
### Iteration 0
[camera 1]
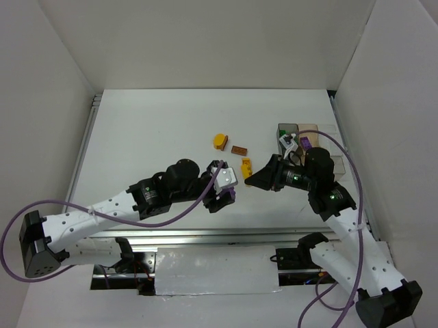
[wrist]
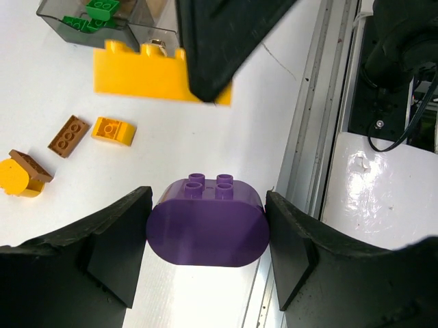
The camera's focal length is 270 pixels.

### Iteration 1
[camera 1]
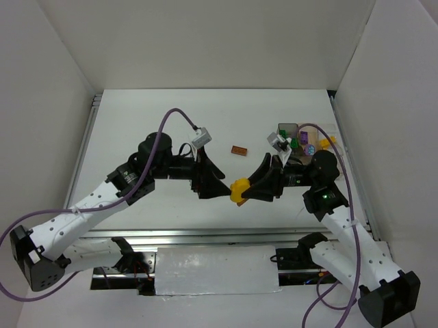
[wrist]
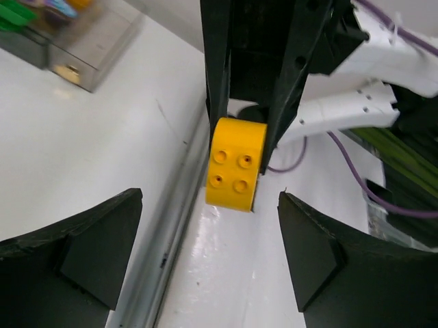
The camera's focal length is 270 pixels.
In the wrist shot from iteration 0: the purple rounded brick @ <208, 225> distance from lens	136 mm
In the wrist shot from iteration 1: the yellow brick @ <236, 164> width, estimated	32 mm
